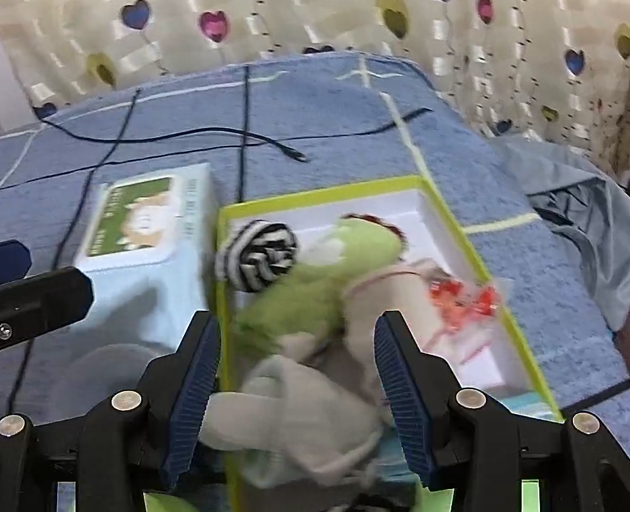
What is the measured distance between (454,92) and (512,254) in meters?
0.424

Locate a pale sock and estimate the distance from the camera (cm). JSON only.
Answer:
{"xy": [297, 411], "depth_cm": 15.6}

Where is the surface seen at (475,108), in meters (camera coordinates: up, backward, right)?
(0.256, -0.648, 0.291)

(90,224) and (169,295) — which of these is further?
(90,224)

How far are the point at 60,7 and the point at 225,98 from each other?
0.299m

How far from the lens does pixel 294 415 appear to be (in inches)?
6.09

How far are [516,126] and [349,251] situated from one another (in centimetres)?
63.7

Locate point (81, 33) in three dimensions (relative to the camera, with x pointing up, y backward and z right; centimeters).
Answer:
(32.1, -45.4, -34.1)

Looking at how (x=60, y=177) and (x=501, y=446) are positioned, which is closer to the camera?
(x=501, y=446)

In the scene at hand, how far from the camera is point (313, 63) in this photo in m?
0.497

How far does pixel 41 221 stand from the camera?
13.21 inches

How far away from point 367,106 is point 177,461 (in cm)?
40.4

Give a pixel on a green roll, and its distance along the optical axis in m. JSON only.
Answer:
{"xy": [323, 280], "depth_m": 0.222}

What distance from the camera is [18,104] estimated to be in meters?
0.569

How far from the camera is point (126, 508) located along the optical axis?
51 millimetres

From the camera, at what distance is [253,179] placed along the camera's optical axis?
354 mm

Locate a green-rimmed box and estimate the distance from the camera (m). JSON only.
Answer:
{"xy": [403, 200], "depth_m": 0.302}

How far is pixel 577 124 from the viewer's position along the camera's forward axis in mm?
620

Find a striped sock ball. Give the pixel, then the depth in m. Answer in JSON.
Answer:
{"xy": [257, 254], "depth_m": 0.223}

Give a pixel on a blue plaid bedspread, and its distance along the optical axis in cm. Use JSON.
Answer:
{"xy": [472, 180], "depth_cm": 32.9}

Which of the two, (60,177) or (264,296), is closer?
(264,296)

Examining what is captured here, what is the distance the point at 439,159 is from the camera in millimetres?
351
